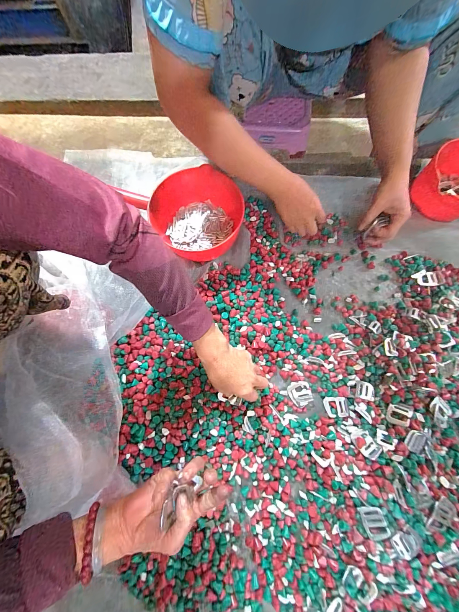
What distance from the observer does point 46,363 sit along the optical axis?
0.409 meters

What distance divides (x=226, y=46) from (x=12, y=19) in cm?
128.7

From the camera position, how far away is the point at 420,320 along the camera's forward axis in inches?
18.45

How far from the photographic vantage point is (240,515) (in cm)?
41.5

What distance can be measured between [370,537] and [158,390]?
1.354 feet

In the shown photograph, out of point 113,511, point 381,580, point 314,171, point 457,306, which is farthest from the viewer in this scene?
point 314,171

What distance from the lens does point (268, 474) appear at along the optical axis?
1.409ft

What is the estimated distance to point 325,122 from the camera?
841mm

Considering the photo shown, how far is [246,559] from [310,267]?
21.21 inches

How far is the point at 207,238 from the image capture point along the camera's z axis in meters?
0.530

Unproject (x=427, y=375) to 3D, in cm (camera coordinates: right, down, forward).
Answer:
(35.3, 12.3, 42.9)

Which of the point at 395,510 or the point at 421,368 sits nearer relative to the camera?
the point at 395,510

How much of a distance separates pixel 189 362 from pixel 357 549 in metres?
0.398

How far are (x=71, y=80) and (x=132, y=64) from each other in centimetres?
21.2

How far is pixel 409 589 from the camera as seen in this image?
14.55 inches

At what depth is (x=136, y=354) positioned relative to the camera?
469mm

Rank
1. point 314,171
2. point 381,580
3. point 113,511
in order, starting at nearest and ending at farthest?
point 113,511 → point 381,580 → point 314,171

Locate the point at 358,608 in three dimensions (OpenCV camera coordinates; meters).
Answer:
(0.191, 0.447, 0.356)

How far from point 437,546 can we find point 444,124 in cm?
79.1

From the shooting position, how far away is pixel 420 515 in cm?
37.8

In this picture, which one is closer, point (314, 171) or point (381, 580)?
point (381, 580)

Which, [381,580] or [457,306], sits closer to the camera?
[381,580]

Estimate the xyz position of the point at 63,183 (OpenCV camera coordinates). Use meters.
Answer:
(-0.133, -0.098, 0.193)
